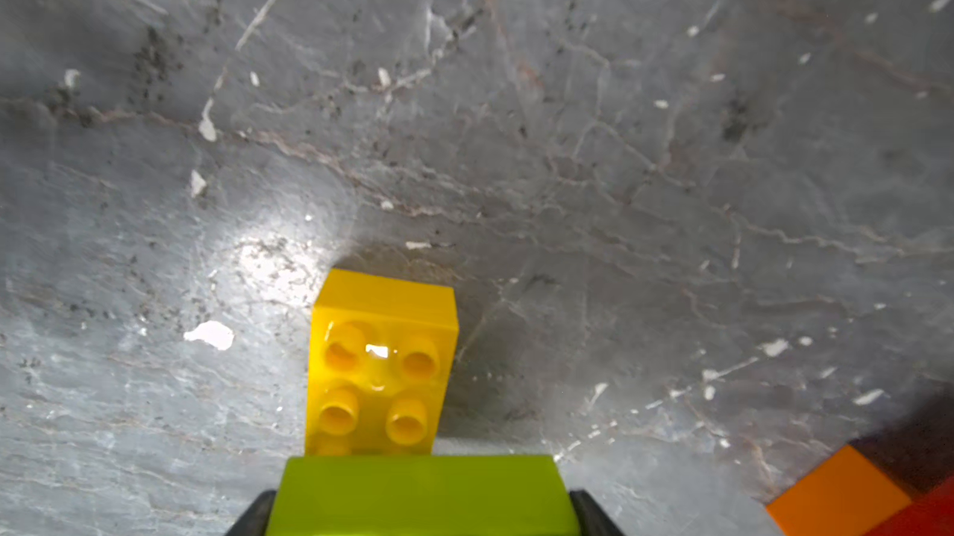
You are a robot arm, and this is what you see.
<question>Which way, rightward or leftward in the camera's view, must the orange brick near (844,497) be slid to knock into the yellow brick near (382,342)?</question>
<answer>leftward</answer>
<question>A horizontal line sweeps up the photo from the bottom edge. Which of the yellow brick near (382,342) or the orange brick near (844,497) does it touch first?</question>
<answer>the orange brick</answer>
<question>Is the orange brick near (844,497)'s center x pixel coordinate less than the yellow brick near (382,342)'s?</question>
<answer>no</answer>
